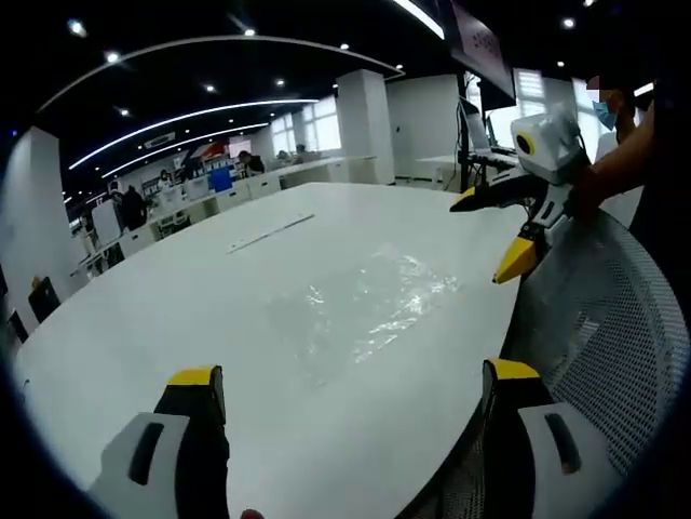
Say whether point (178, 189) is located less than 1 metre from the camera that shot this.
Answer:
Nope.
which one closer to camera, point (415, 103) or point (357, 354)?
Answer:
Point (357, 354).
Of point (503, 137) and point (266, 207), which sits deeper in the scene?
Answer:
Point (503, 137).
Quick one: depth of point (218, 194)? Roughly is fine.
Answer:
About 2.3 metres.
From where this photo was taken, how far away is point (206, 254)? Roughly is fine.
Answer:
About 0.6 metres.
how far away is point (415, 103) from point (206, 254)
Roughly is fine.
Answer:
About 5.5 metres.
